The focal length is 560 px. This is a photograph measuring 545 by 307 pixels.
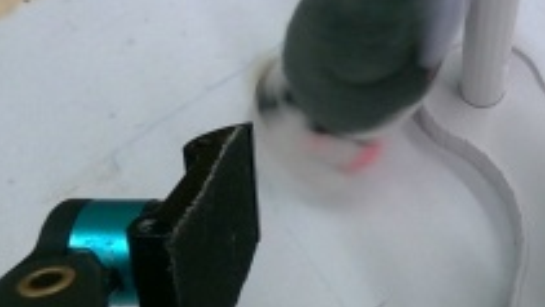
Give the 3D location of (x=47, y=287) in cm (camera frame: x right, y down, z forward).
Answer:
(-2.6, 1.6, 7.0)

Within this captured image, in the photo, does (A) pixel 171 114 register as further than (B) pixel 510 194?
Yes

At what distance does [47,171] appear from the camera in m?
0.301

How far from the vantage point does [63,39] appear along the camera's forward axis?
13.51 inches

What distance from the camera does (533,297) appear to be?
201mm

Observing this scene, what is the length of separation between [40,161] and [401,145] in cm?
18.3

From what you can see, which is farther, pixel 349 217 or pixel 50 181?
pixel 50 181

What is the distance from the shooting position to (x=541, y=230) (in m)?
0.212

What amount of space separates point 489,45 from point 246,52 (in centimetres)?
13.7

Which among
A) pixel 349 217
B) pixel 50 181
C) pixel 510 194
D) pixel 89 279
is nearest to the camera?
pixel 89 279

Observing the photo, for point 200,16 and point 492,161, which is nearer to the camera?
point 492,161

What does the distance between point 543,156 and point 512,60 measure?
0.169 feet

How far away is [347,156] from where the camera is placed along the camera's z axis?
0.239m

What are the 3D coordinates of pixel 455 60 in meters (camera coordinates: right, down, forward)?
(0.087, -0.044, 0.255)

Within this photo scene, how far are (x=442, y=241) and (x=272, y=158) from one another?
89mm

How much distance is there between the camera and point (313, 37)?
0.598ft

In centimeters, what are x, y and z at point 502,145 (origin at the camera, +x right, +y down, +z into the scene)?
(9.9, -0.3, 23.0)

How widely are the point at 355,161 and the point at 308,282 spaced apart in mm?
55

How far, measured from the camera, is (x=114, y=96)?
0.313 m

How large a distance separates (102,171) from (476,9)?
19.4 cm

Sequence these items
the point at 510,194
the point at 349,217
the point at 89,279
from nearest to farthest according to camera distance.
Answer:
the point at 89,279
the point at 510,194
the point at 349,217

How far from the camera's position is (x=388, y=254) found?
233 mm

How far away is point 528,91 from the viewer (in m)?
0.240
